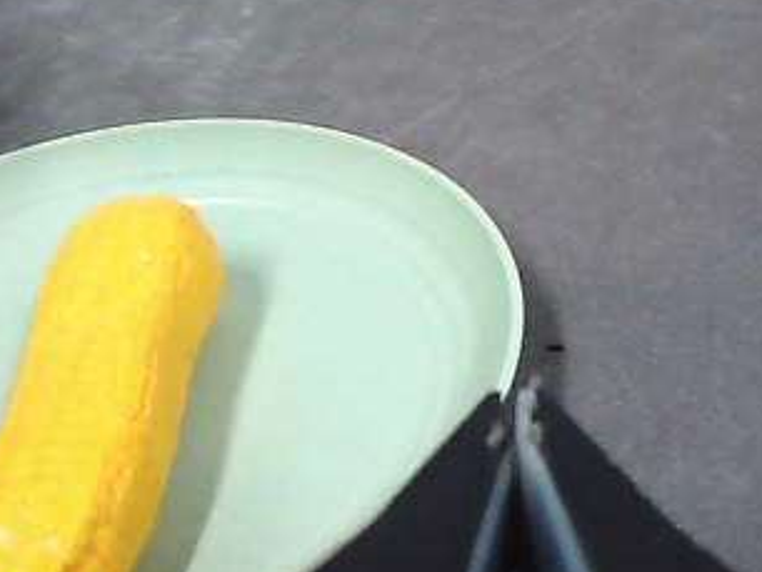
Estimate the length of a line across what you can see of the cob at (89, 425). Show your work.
Physical size ≈ 3.8 cm
Edges: (8, 398), (176, 454)
Size in pixels = √((176 − 8)² + (454 − 398)²) = 177 px
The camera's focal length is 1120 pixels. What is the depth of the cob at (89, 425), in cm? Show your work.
Depth = focal length × physical size / size in pixels = 1120 × 3.8 / 177 = 24.0 cm
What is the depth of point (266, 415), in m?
0.29
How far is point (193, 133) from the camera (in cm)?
35.9
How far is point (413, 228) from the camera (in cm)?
33.0
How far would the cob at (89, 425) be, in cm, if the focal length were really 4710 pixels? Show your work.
Depth = focal length × physical size / size in pixels = 4710 × 3.8 / 177 = 101.1 cm
